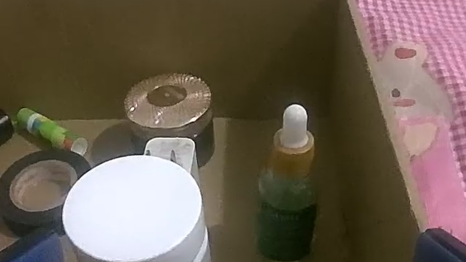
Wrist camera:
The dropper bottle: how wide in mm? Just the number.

27

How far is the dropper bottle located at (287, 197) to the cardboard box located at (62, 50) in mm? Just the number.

197

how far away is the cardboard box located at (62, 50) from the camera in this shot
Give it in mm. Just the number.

369

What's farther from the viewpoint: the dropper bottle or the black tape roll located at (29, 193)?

black tape roll

